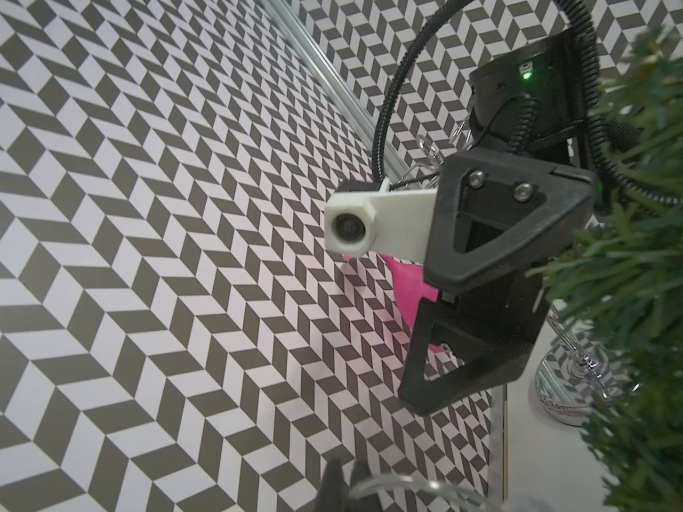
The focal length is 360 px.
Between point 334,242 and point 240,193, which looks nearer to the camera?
point 334,242

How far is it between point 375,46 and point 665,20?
0.433 metres

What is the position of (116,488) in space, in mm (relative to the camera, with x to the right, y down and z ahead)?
(-136, 131, 206)

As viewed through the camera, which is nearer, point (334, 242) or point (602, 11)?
point (334, 242)

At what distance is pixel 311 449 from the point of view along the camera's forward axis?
306 mm

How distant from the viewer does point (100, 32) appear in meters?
0.360

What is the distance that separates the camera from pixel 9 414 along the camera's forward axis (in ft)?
0.615

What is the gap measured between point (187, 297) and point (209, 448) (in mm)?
111

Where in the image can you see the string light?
[428, 487]

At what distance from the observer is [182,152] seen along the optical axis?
14.32 inches

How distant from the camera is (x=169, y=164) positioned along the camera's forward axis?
0.344m

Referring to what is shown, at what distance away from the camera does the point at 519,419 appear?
49.8 centimetres

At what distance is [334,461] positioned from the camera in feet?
0.266

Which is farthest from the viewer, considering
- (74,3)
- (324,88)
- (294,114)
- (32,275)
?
(324,88)

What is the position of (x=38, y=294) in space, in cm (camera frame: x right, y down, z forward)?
(-19.7, 2.4, 22.1)

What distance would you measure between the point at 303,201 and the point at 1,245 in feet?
1.035

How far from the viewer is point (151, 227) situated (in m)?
0.300

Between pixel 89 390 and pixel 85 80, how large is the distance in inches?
10.38
